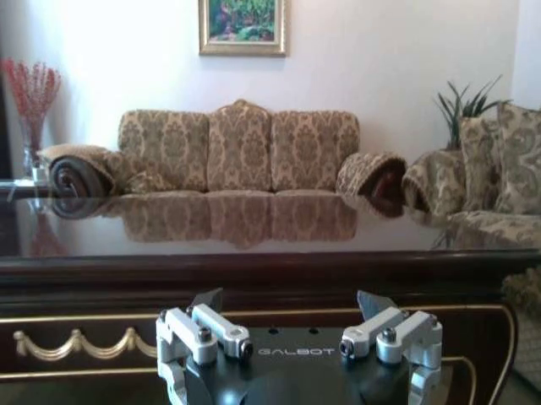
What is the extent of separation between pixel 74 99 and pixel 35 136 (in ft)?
1.336

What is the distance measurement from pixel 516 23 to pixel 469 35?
1.500 feet

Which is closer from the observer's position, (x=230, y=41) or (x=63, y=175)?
(x=63, y=175)

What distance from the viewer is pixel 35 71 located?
249.2 centimetres

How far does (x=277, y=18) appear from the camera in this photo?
2.545 m

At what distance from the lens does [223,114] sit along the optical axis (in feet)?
7.775

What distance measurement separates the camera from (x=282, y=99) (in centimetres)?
262.0

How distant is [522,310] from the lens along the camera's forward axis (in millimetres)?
954

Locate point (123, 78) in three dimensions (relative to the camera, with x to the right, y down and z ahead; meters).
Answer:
(-1.394, -0.902, 2.565)

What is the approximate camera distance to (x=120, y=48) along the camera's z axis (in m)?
2.544

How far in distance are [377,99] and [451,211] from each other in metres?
1.490

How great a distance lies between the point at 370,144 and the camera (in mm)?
2627

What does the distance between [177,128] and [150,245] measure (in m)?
1.865

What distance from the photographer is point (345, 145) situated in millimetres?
2329

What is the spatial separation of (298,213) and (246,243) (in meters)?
0.355

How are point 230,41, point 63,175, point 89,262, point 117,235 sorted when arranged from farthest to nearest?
point 230,41, point 63,175, point 117,235, point 89,262

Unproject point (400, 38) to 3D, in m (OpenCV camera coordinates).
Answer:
(1.218, -1.202, 2.606)

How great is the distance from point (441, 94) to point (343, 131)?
112.5 cm

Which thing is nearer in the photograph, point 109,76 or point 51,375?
point 51,375

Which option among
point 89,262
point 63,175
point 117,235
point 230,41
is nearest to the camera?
point 89,262

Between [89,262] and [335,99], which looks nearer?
[89,262]

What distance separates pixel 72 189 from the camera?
68.02 inches

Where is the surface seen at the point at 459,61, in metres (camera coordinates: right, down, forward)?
(1.809, -1.054, 2.640)
